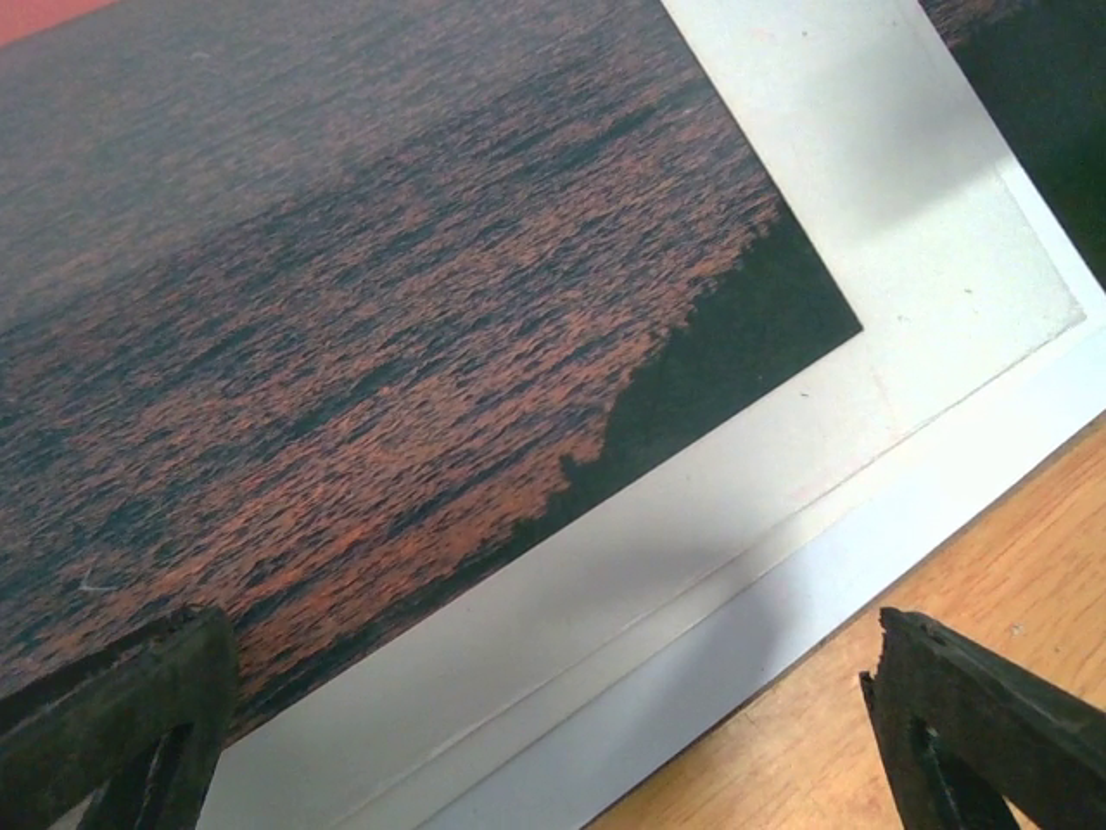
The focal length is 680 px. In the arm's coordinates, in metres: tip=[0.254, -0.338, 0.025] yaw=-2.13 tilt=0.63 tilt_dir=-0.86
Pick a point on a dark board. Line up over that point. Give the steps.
Dark board: at (374, 284)
Spot straight below the gripper: (510, 613)
Gap right in the picture ~ -0.029 m
Gap up in the picture ~ 0.065 m
Picture right, in the arm's axes = (cos(yaw), sin(yaw)) = (cos(-2.13), sin(-2.13)) = (-0.531, -0.848)
Picture up, in the arm's axes = (-sin(yaw), cos(yaw)) = (0.848, -0.531)
Move = gap right * picture right + gap up * picture up = -0.029 * (-0.531, -0.848) + 0.065 * (0.848, -0.531) = (0.071, -0.010) m
New position = tip + move = (0.254, -0.338) + (0.071, -0.010) = (0.325, -0.348) m
Distance to move = sqrt(0.071**2 + (-0.010)**2) = 0.072 m
Lined up before moving (within 0.02 m)? 0.072 >= 0.02, so no
